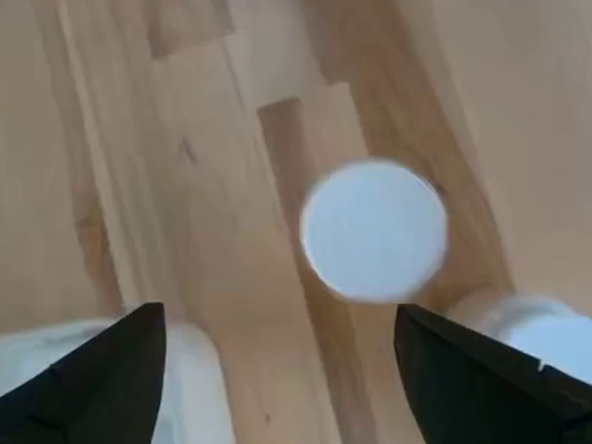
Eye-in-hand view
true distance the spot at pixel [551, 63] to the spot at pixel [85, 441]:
24 cm
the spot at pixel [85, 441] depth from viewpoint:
6 cm
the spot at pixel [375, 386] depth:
23 cm
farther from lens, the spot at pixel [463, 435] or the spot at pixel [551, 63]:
the spot at pixel [551, 63]
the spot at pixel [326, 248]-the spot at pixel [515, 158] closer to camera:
the spot at pixel [326, 248]
